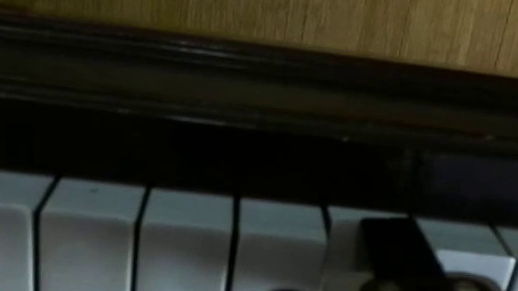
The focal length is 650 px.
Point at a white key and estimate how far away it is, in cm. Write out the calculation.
Pixel: (187, 218)
Opposite edges: (137, 278), (224, 288)
Apparent span = sqrt((224 - 137)^2 + (288 - 278)^2) = 88 px
Actual span ≈ 2.2 cm
Depth = focal length * actual span / apparent span = 650 * 2.2 / 88 = 16.3 cm
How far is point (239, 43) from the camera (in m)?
0.208
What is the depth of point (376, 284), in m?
0.128
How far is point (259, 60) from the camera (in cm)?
20.0
